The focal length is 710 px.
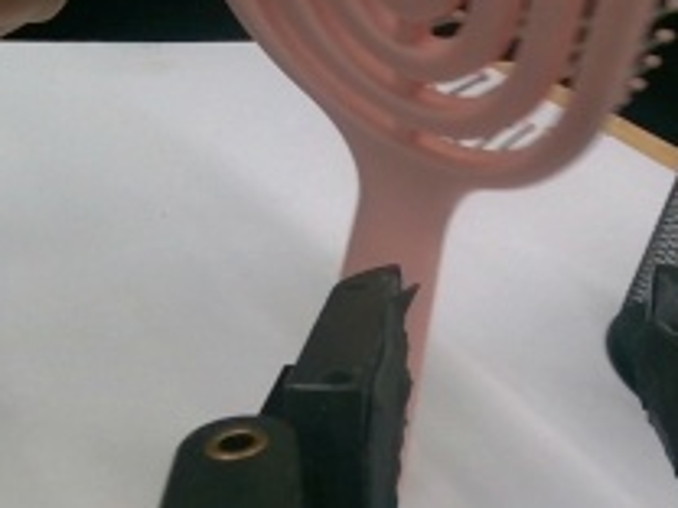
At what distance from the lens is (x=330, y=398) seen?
0.074m

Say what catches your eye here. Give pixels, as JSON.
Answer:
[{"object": "hairbrush", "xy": [431, 66]}]

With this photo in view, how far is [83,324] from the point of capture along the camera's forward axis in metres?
0.259

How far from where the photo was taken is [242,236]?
319 mm

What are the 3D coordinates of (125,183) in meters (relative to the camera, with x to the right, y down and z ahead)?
(-0.093, -0.031, 0.342)

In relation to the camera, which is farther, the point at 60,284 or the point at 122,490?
the point at 60,284

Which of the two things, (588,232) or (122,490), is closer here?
(122,490)

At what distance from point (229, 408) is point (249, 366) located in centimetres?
2.1

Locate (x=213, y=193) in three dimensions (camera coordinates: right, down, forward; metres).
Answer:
(-0.056, -0.028, 0.346)

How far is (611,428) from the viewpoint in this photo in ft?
0.792

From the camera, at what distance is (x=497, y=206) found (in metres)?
0.375

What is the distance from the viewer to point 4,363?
0.786 ft

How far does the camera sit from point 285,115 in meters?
0.432

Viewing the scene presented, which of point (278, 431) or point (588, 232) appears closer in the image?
point (278, 431)

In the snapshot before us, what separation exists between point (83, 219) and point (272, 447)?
0.863 feet

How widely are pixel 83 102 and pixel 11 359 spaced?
201mm

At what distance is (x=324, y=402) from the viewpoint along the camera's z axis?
7.4 cm

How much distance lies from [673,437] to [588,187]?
35.5 centimetres
